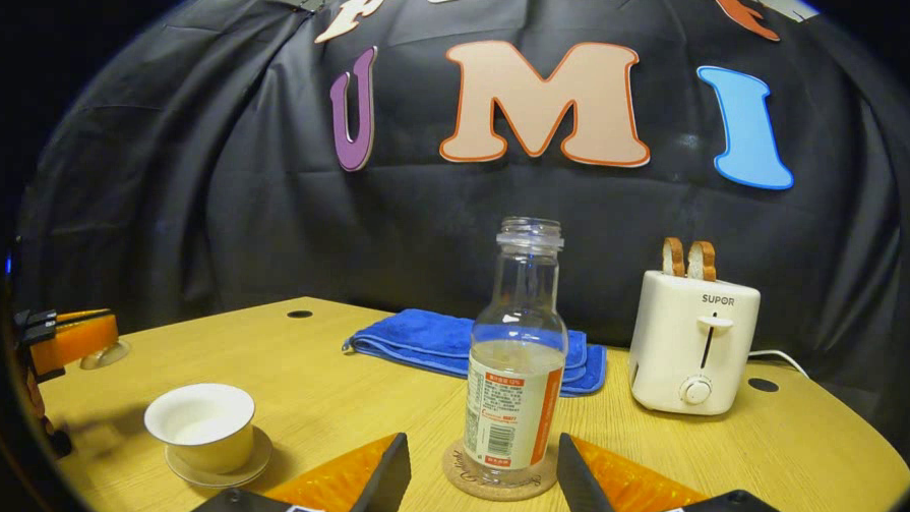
Along the camera's depth axis, the white toaster relative to the bottle is farther.
With the coaster at (461, 472) as the reference, the white toaster lies to the right in the picture.
For the white toaster to get to the bottle, it must be dragged across the image to the left.
With respect to the white toaster, the folded blue towel at (442, 338) is positioned to the left in the frame.
